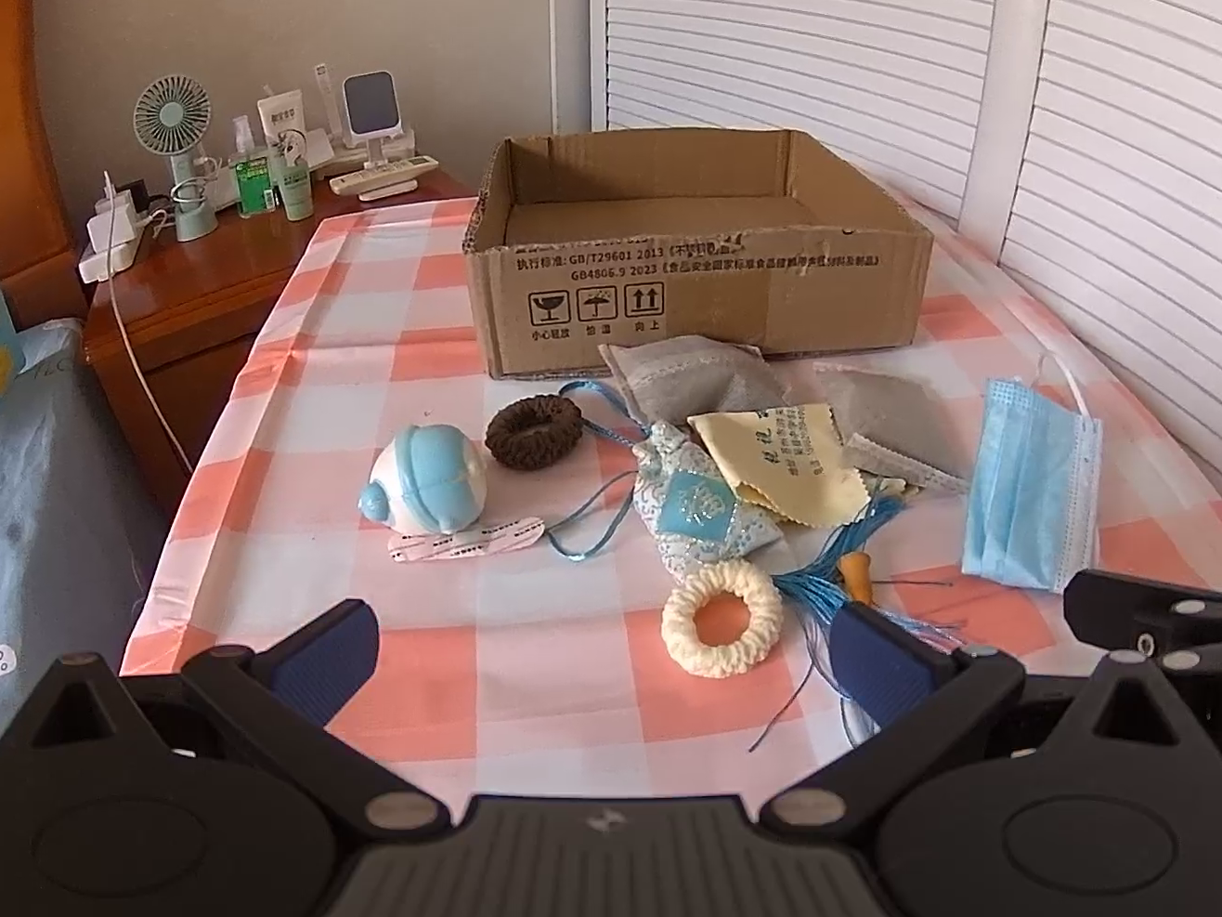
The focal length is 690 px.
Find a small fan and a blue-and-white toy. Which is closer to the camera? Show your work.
Small fan: at (172, 114), depth ≈ 65.1 cm
Blue-and-white toy: at (429, 483), depth ≈ 26.4 cm
Comparison: 26.4 < 65.1
Closer: blue-and-white toy
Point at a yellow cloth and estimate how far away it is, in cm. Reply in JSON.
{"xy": [780, 462], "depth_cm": 31.4}
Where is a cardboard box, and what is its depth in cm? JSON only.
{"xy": [687, 269], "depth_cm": 34.2}
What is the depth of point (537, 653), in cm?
24.5
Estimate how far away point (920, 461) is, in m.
0.295
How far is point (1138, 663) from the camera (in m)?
0.074
